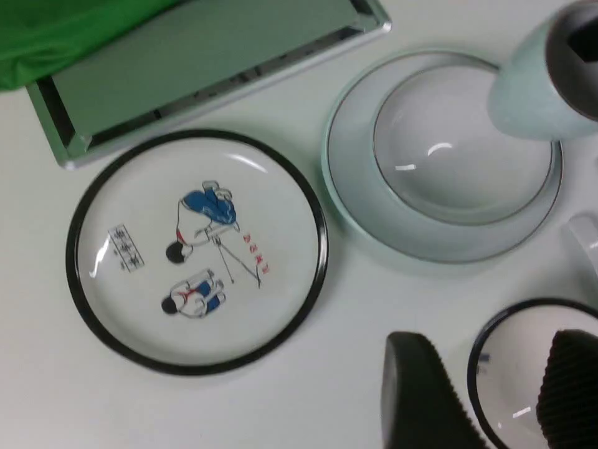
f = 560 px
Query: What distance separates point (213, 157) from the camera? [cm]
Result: about 43.0 centimetres
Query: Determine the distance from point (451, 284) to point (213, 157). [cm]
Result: about 20.3 centimetres
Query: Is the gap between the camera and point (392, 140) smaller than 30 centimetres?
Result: no
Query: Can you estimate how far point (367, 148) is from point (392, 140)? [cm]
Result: about 2.3 centimetres
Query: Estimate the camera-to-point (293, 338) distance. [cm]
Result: about 40.9 centimetres
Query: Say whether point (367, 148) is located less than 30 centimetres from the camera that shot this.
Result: no
